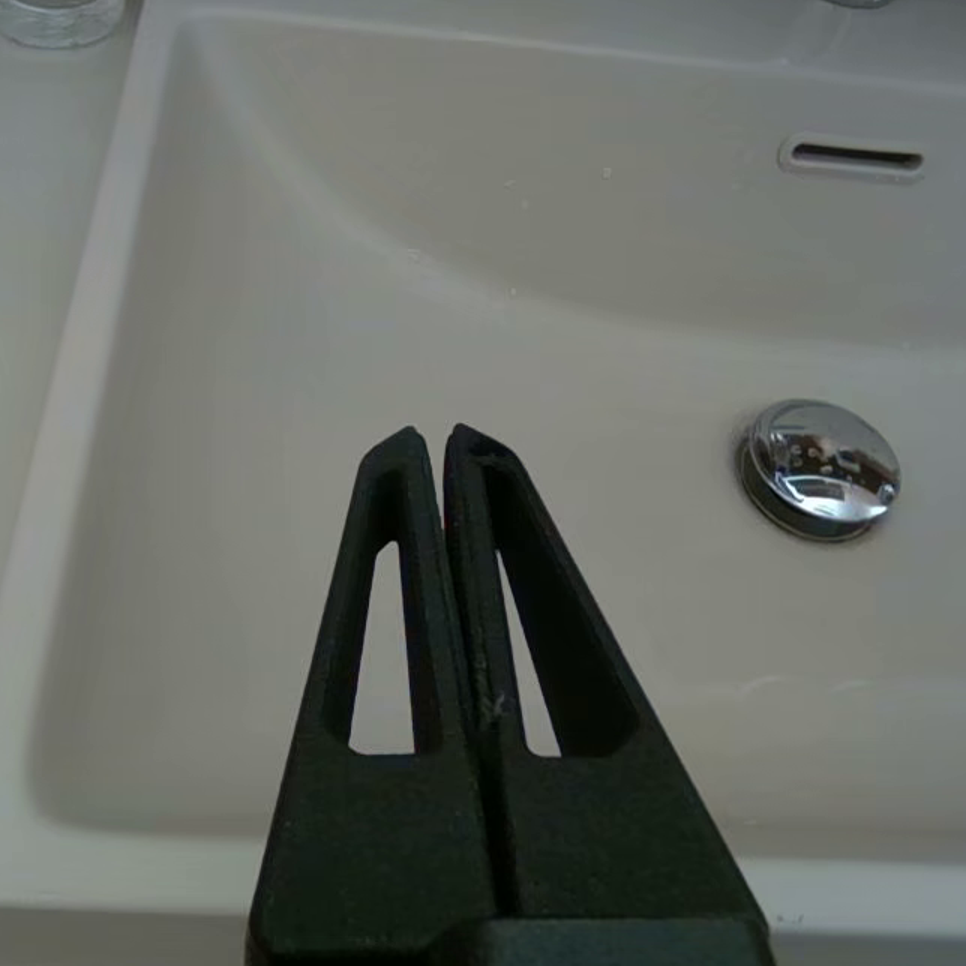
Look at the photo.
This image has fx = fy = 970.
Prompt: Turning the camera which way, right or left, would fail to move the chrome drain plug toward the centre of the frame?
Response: Left.

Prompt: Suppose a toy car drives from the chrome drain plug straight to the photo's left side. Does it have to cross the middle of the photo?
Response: Yes.

